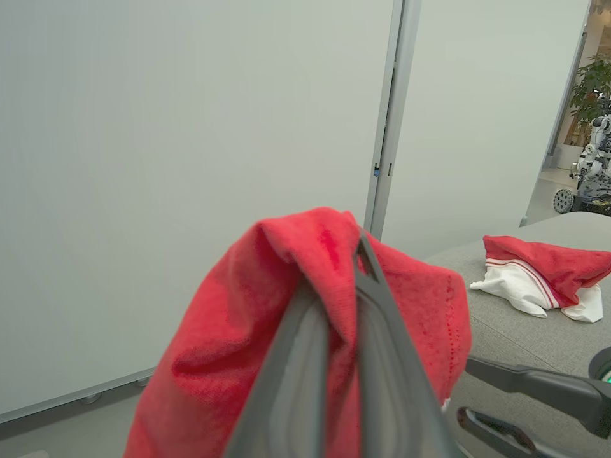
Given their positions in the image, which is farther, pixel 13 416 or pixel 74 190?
pixel 13 416

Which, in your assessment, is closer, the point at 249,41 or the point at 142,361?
the point at 249,41

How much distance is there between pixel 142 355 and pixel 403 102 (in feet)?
2.730

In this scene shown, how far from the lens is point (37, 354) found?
55.7 centimetres

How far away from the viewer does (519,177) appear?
1.223 m

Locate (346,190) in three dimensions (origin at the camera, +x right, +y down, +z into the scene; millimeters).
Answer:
(106, -98, 778)

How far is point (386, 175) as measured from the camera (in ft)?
2.747

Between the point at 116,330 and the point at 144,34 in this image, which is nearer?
the point at 144,34

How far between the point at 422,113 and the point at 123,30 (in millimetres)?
694

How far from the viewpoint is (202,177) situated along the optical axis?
0.587 meters

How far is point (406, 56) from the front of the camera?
2.390 feet

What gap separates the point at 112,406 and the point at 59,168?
500 mm

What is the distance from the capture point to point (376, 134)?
2.505 ft

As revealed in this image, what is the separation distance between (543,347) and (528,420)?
101 mm

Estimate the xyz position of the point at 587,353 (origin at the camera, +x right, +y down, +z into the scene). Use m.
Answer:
(0.390, 0.174, 0.392)

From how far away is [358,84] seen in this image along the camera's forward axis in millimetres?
685

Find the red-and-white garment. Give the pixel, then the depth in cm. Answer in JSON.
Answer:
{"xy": [535, 273], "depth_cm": 48.5}

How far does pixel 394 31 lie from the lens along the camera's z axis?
2.244 ft
